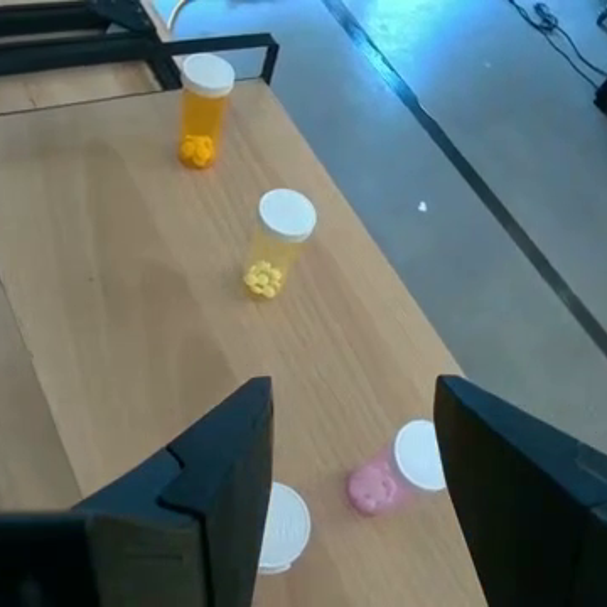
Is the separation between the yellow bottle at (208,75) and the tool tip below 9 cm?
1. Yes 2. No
2.
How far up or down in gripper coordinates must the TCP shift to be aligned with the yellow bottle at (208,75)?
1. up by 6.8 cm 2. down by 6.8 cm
1.
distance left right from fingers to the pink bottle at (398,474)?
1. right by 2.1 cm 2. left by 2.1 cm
1.
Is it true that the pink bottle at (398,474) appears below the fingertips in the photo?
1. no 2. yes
2.
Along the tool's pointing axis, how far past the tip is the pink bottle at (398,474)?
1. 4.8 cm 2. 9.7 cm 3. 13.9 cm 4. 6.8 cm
4.
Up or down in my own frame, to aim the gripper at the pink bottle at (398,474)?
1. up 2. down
2.
